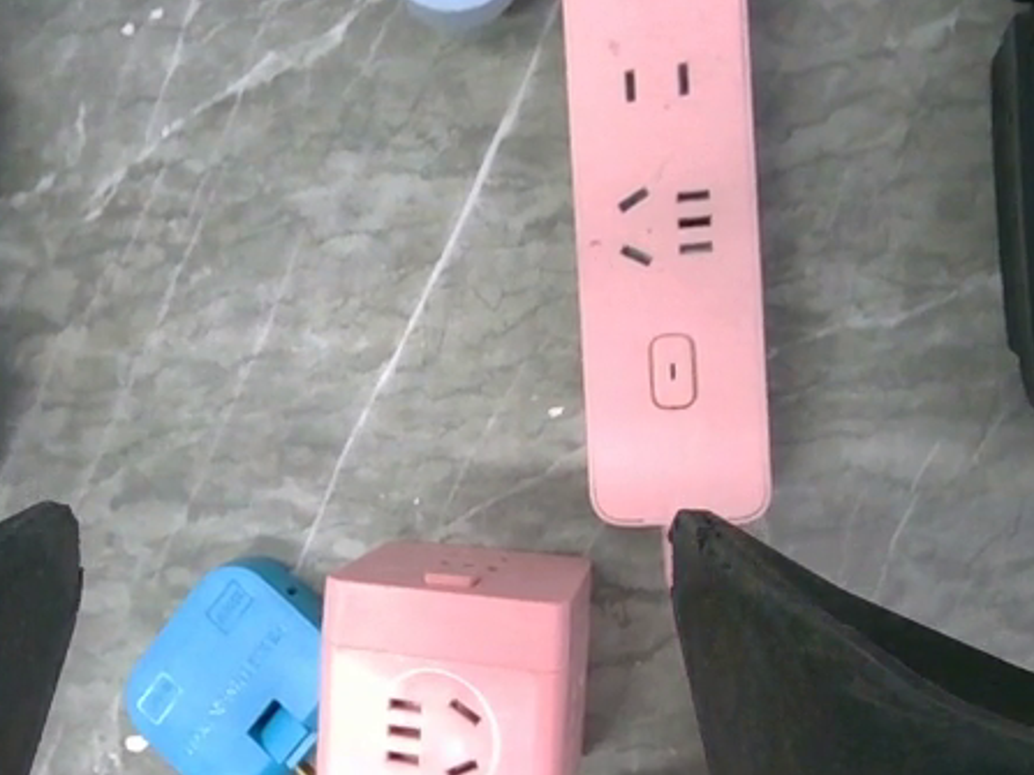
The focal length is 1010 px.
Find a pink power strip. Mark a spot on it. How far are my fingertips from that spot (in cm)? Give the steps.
Where the fingertips would meet: pixel (370, 526), depth ≈ 14.9 cm
Pink power strip: pixel (660, 197), depth ≈ 24.6 cm
Ahead = object depth - fingertip depth = 24.6 - 14.9 = 9.7 cm
Right of the fingertips ≈ 6.8 cm
Down from the fingertips ≈ -6.8 cm
Straight-line distance = √(ahead² + right² + down²) = √(9.7² + 6.8² + (-6.8)²) = 13.7 cm
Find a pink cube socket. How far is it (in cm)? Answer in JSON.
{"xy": [452, 695], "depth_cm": 23.1}
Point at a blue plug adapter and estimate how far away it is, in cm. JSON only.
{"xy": [220, 683], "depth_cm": 29.4}
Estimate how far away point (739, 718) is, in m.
0.117
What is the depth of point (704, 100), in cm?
24.3
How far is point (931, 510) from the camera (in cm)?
25.7
